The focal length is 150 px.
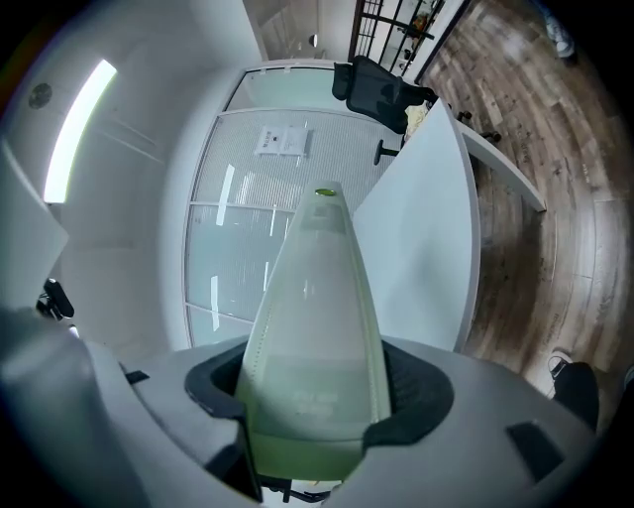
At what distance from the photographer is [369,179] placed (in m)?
1.184

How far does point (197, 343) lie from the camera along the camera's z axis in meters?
1.351

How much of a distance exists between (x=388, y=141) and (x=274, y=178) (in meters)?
1.145

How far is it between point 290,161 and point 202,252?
1.202m

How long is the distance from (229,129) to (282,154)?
729 millimetres

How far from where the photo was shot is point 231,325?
1.316 m

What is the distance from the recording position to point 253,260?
4.129ft

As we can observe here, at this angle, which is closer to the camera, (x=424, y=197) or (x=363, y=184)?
(x=424, y=197)

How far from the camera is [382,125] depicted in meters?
1.128

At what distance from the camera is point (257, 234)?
123.8cm

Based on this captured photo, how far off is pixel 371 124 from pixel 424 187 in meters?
1.423

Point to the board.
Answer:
(317,317)

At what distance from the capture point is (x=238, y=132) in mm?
1138

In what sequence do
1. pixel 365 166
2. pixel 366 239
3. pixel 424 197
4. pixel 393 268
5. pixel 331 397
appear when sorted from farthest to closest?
pixel 365 166 → pixel 366 239 → pixel 393 268 → pixel 424 197 → pixel 331 397

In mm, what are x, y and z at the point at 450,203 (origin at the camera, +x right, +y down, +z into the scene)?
(260, -107, 226)

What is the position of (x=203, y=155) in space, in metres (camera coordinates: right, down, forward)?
(-1.188, -1.077, 1.152)

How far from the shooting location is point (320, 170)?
1184mm

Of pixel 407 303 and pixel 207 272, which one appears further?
pixel 207 272
